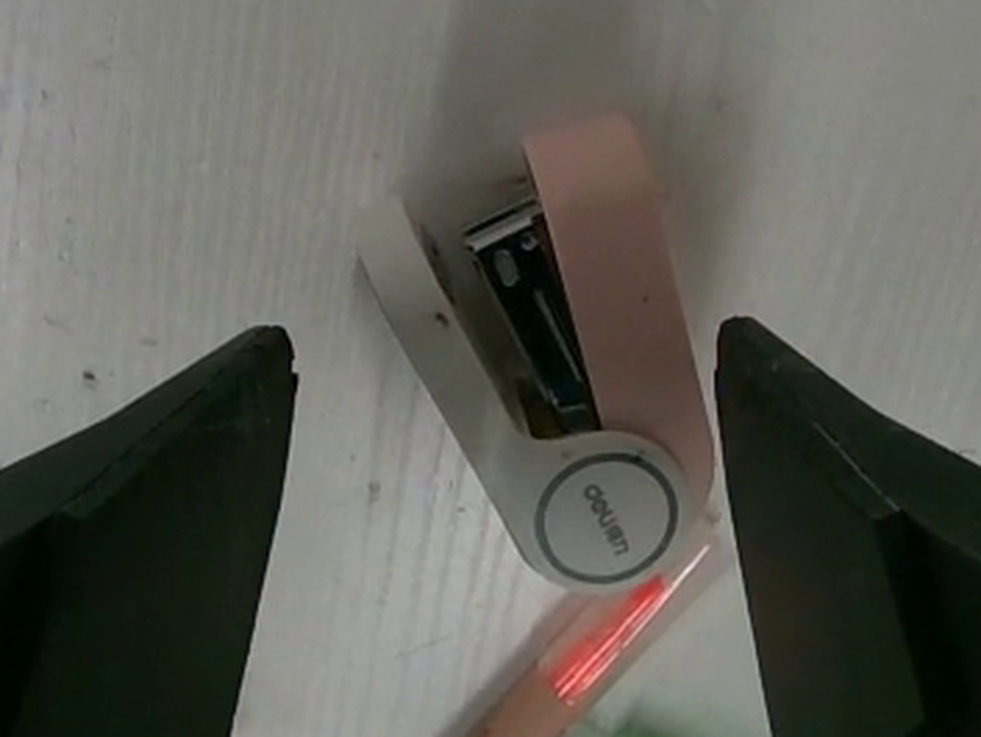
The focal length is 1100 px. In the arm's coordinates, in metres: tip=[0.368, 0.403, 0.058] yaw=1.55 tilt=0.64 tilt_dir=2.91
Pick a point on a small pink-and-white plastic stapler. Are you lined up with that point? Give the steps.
Small pink-and-white plastic stapler: at (571, 360)
Going straight down, the gripper lands at: (497, 333)
Gap right in the image ≈ 0.011 m
Gap up in the image ≈ -0.005 m
Image right, in the arm's axes = (cos(yaw), sin(yaw)) = (cos(1.55), sin(1.55)) = (0.021, 1.000)
Image up, in the arm's axes = (-sin(yaw), cos(yaw)) = (-1.000, 0.021)
Move = gap right * image right + gap up * image up = 0.011 * (0.021, 1.000) + (-0.005) * (-1.000, 0.021) = (0.005, 0.011) m
New position = tip + move = (0.368, 0.403) + (0.005, 0.011) = (0.373, 0.414) m
Length of the move = sqrt(0.005^2 + 0.011^2) = 0.012 m
Lined up (within 0.02 m)? 0.012 < 0.02, so yes
